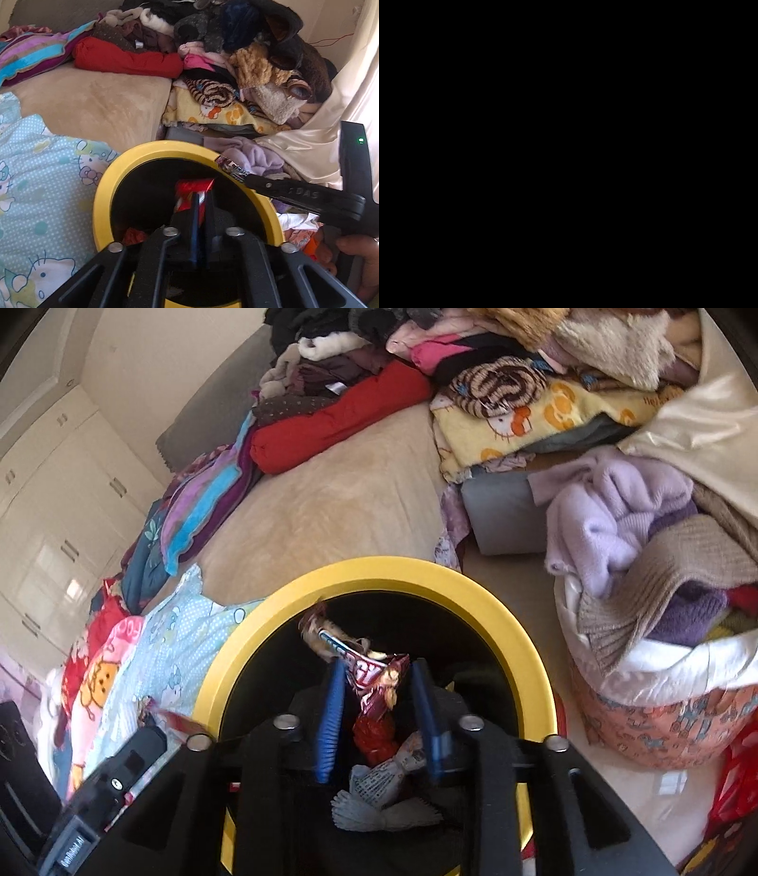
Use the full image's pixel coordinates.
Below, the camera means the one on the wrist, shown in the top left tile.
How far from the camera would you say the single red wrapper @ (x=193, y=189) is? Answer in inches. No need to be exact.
5 in
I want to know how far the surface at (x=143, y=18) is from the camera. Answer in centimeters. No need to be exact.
64 cm
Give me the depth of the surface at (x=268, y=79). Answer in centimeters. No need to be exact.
66 cm
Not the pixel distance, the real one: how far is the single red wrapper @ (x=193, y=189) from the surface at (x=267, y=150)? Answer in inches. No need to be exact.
23 in
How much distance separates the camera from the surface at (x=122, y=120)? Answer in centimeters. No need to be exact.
39 cm
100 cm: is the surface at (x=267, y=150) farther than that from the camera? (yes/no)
no
